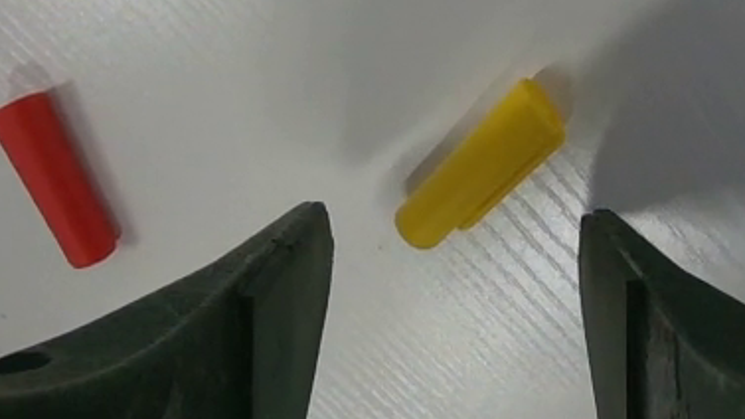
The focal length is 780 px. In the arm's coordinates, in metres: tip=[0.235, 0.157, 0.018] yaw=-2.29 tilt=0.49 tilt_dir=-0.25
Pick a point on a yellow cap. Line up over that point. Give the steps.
Yellow cap: at (520, 131)
Where the gripper would land: (472, 211)
Offset right in the picture ≈ 0.010 m
Offset up in the picture ≈ 0.018 m
Picture right, in the arm's axes = (cos(yaw), sin(yaw)) = (cos(-2.29), sin(-2.29)) = (-0.659, -0.752)
Picture up, in the arm's axes = (-sin(yaw), cos(yaw)) = (0.752, -0.659)
Move = offset right · picture right + offset up · picture up = 0.010 · (-0.659, -0.752) + 0.018 · (0.752, -0.659) = (0.007, -0.019) m
Target = tip + move = (0.235, 0.157) + (0.007, -0.019) = (0.242, 0.138) m
Length of the move = √(0.007² + (-0.019)²) = 0.02025 m
Lined up before the move (within 0.02 m)? 0.02025 ≥ 0.02, so no
